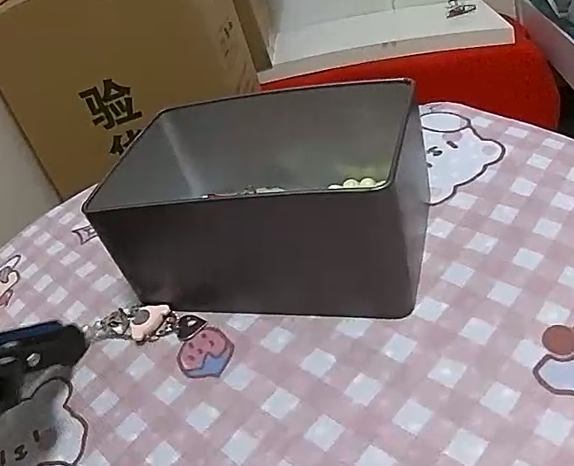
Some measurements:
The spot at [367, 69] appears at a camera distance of 52.0 in.
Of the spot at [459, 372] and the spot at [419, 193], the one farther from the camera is the spot at [419, 193].
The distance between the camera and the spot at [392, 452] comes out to 7.2 in.
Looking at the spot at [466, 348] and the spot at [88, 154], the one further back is the spot at [88, 154].
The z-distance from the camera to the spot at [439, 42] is 51.4 in.
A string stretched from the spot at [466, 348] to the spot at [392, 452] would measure 2.1 in.
